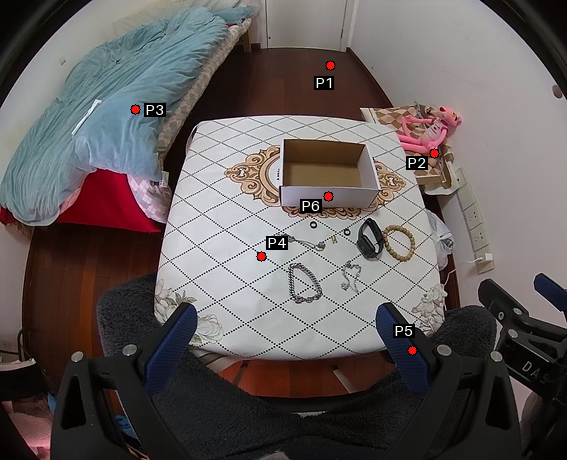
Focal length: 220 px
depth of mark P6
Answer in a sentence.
Mark P6 has a depth from the camera of 0.385 m.
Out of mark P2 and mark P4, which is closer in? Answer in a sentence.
Comparing how far mark P2 and mark P4 are from the camera, the nearer is mark P4.
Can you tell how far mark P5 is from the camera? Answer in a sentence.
Mark P5 is at a depth of 0.068 m.
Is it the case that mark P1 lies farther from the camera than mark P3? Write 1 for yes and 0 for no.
1
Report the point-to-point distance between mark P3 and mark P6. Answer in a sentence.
In the real scene, mark P3 and mark P6 are separated by 0.522 m, point to point.
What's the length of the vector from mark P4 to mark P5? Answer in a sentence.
The estimated distance from mark P5 to mark P4 is 0.334 m.
